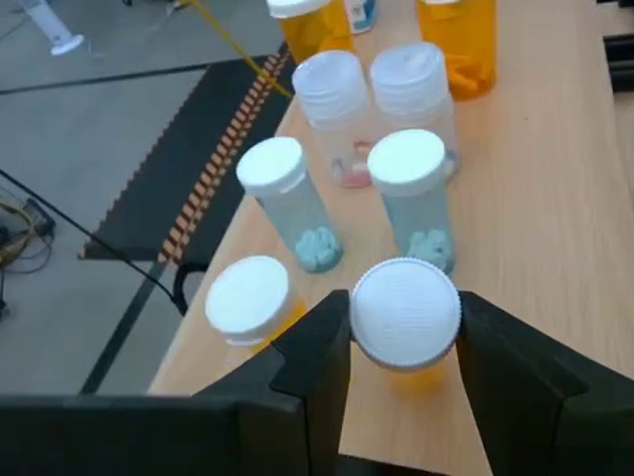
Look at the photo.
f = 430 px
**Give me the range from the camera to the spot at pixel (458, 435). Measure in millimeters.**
135

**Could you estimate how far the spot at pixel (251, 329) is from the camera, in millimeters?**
119

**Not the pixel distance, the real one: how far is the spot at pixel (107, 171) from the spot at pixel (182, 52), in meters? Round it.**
1.15

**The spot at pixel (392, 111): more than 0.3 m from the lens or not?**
no

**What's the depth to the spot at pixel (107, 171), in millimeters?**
2336

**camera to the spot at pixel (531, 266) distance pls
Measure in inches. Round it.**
6

